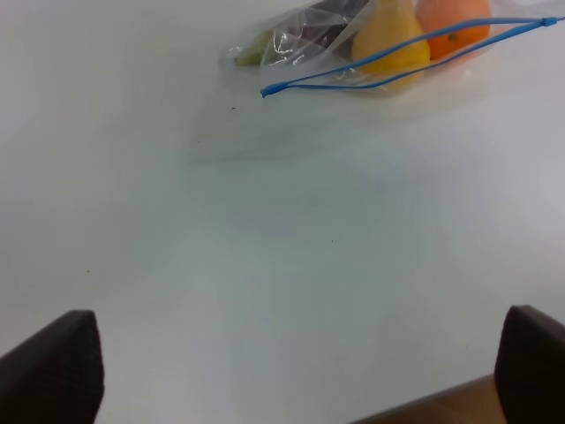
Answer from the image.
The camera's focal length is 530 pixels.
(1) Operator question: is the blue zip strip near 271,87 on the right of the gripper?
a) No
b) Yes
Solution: a) No
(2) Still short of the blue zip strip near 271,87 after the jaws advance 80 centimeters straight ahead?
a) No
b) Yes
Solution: a) No
